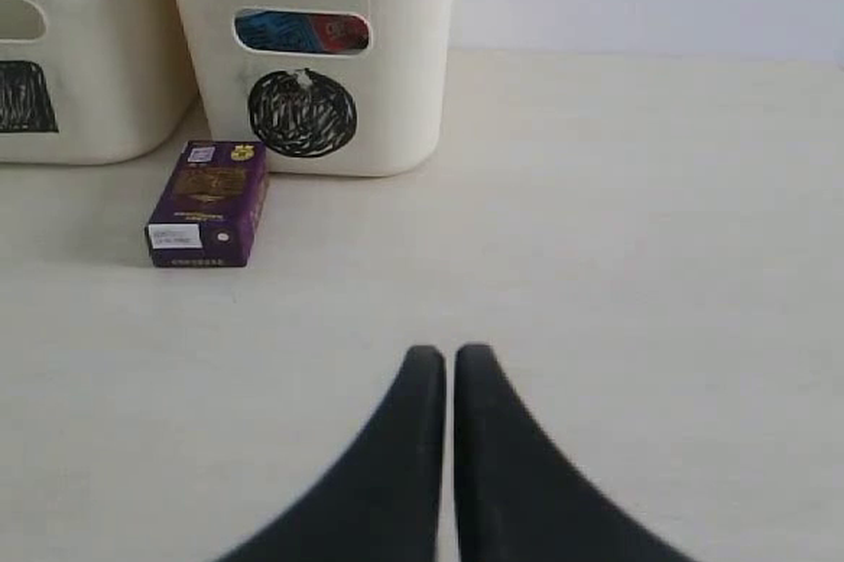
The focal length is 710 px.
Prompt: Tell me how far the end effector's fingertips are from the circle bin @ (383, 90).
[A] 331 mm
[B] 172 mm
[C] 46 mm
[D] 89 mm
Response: A

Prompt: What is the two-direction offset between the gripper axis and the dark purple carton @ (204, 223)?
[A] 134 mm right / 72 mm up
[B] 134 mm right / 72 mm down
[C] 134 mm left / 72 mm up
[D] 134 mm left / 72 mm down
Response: D

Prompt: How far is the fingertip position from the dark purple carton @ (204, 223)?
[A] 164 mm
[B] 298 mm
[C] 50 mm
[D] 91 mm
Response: B

